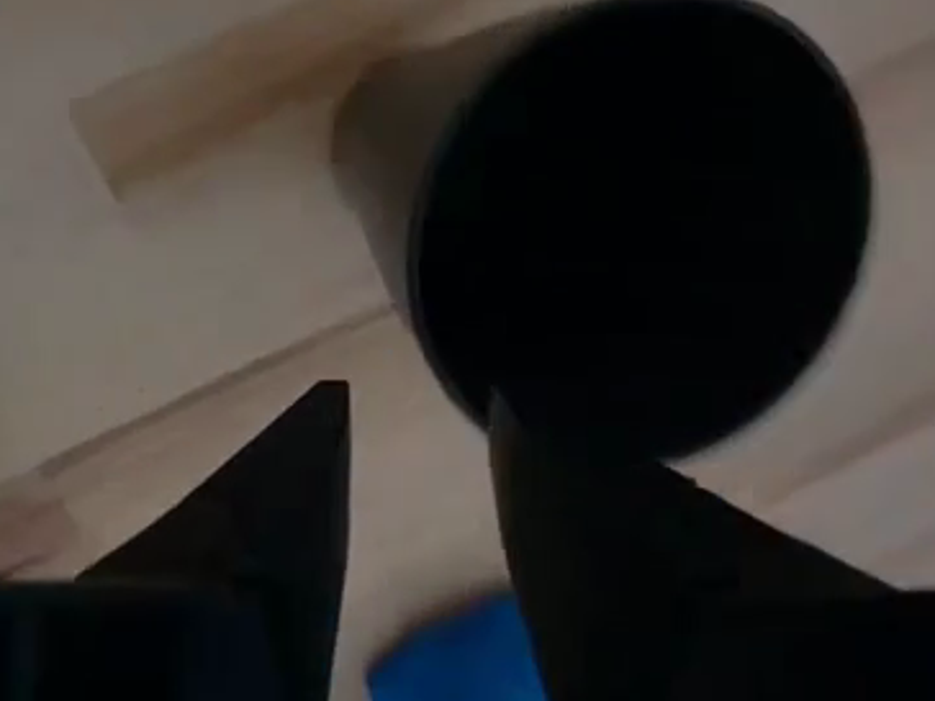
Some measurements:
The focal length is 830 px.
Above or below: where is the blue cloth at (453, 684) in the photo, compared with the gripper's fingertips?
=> below
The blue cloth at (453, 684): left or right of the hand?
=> right
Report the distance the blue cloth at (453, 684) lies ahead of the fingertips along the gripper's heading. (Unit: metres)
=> around 0.118 m
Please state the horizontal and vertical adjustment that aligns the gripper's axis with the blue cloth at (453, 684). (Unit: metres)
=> right by 0.025 m / down by 0.167 m
